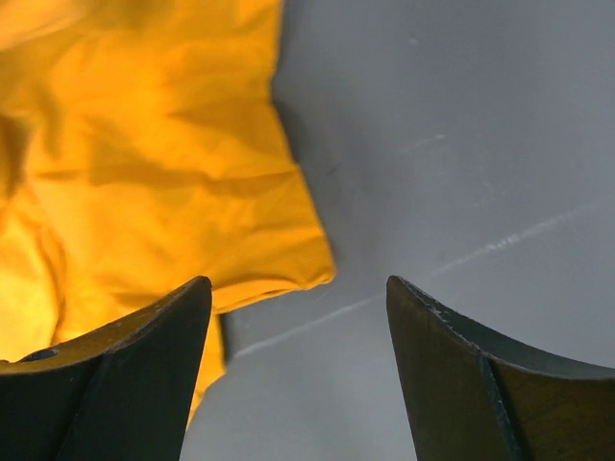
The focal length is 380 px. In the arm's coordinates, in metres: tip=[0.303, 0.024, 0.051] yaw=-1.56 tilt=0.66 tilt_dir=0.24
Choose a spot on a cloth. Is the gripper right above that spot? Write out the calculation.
Cloth: pixel (150, 175)
Going straight down, the gripper lands at: (310, 259)
Error right in the picture ≈ -0.067 m
Error up in the picture ≈ 0.041 m
Picture right, in the arm's axes = (cos(yaw), sin(yaw)) = (cos(-1.56), sin(-1.56)) = (0.011, -1.000)
Picture up, in the arm's axes = (-sin(yaw), cos(yaw)) = (1.000, 0.011)
Move = error right × picture right + error up × picture up = -0.067 × (0.011, -1.000) + 0.041 × (1.000, 0.011) = (0.040, 0.067) m
New position = tip + move = (0.303, 0.024) + (0.040, 0.067) = (0.343, 0.091) m
Length of the move = √(0.040² + 0.067²) = 0.078 m
Lined up (within 0.02 m)? 0.078 ≥ 0.02, so no
